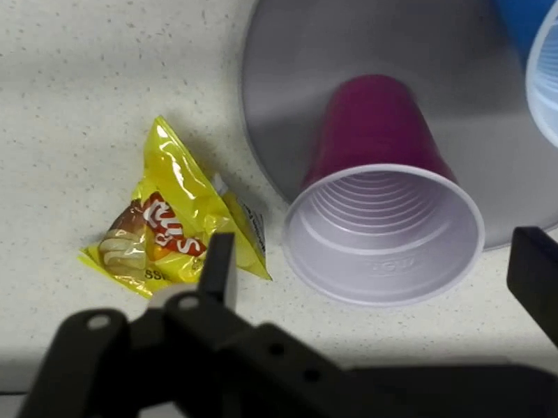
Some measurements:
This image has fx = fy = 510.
Operator: how much further is pixel x=448, y=320 than pixel x=11, y=157 from the cam
No need to be exact.
Robot: about 89 millimeters
Operator: Looking at this photo, is pixel x=390, y=249 or pixel x=242, y=248 farther from where the picture was taken?
Robot: pixel x=242, y=248
Operator: Please give distance of pixel x=556, y=118 from pixel x=242, y=248. No need to be exact.
Robot: about 201 millimeters
Operator: Tell which is farther away: pixel x=19, y=299 or pixel x=556, y=118.
Robot: pixel x=19, y=299
Operator: Could you work out the distance between pixel x=11, y=157 and pixel x=19, y=299? No need to be exact.
Robot: about 170 millimeters
Operator: Pixel x=383, y=6 — depth? No need to be exact.
Robot: about 283 millimeters
Operator: How far do you reckon pixel x=448, y=320 is from pixel x=390, y=249? No need to be exact.
Robot: about 210 millimeters
